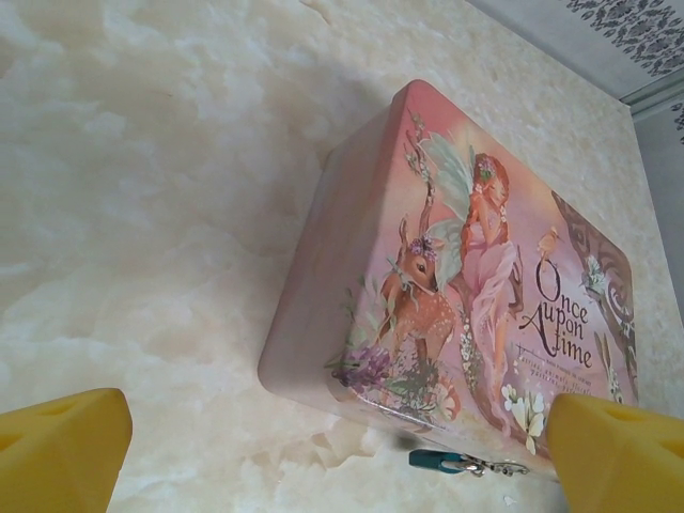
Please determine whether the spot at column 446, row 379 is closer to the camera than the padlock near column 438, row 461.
Yes.
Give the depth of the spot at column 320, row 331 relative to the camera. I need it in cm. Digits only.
18.7
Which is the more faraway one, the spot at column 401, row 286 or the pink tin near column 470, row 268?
pink tin near column 470, row 268
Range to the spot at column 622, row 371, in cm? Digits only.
28.4
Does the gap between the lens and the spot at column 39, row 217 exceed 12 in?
No.
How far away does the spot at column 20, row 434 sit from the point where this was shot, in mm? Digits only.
70
